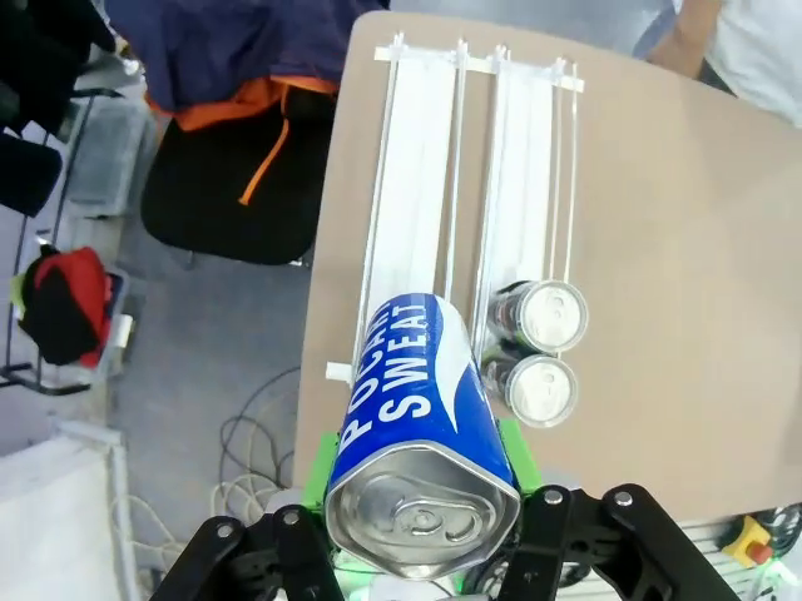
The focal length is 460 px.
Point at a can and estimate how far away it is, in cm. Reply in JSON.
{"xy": [541, 316], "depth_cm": 32.9}
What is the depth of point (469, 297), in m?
0.471
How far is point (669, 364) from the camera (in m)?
0.477
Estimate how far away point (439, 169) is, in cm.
46.9
